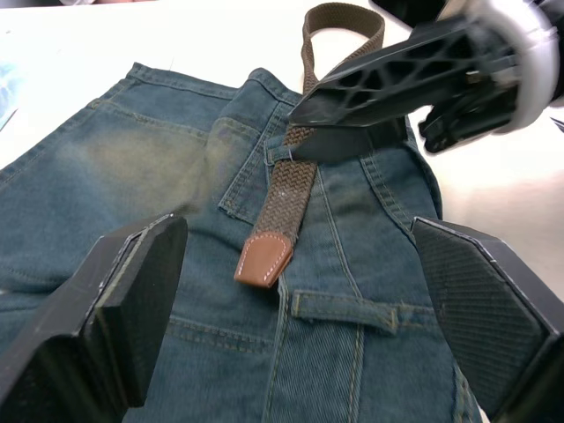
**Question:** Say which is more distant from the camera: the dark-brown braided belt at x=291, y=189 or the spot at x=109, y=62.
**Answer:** The spot at x=109, y=62

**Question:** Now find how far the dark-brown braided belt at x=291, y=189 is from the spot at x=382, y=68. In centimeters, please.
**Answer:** Roughly 9.5 centimetres

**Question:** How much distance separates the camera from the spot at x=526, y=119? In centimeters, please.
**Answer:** Roughly 14.7 centimetres

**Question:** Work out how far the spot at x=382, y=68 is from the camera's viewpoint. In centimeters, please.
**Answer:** Roughly 13.7 centimetres

